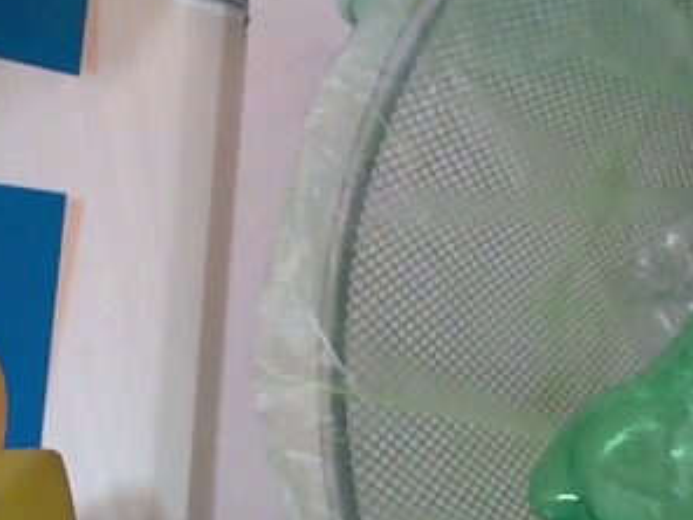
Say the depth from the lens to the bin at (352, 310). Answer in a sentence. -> The camera sees the bin at (352, 310) at a depth of 10.4 in.
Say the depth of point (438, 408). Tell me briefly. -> The camera sees point (438, 408) at a depth of 10.8 in.
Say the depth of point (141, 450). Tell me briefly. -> The camera sees point (141, 450) at a depth of 33.9 in.
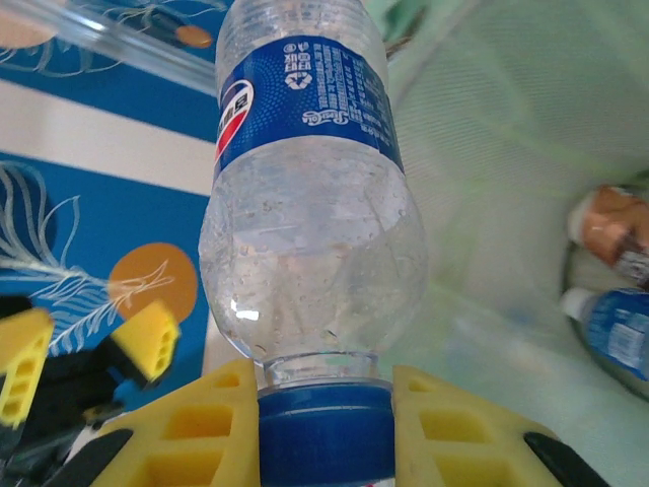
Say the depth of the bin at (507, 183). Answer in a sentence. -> The camera sees the bin at (507, 183) at a depth of 11.9 in.
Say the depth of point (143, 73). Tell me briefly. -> The camera sees point (143, 73) at a depth of 28.7 in.
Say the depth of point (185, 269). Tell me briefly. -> The camera sees point (185, 269) at a depth of 30.2 in.
